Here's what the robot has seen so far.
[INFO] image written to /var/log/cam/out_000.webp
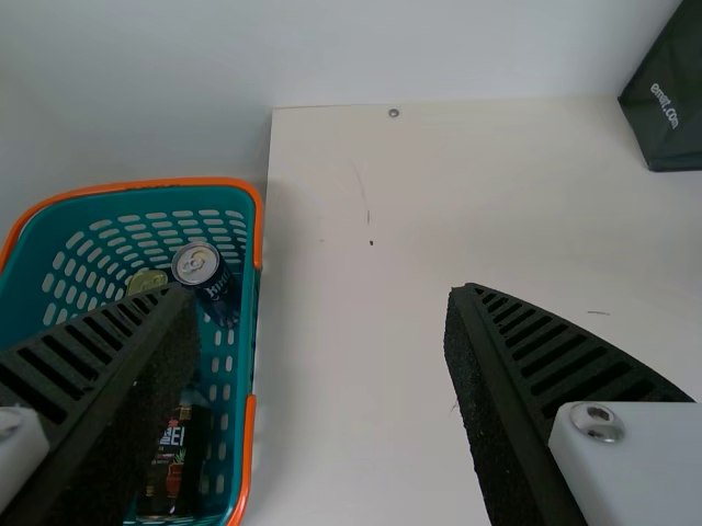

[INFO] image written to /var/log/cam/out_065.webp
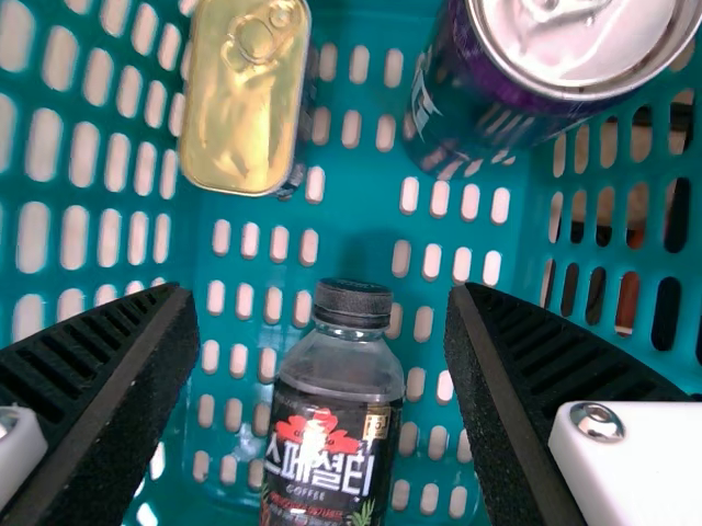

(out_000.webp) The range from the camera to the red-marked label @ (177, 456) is 46.8 cm.
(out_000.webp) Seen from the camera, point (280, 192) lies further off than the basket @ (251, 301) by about 12.9 cm.
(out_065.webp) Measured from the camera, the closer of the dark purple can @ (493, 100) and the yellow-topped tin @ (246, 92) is the dark purple can.
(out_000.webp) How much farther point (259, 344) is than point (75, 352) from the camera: 36.7 cm.
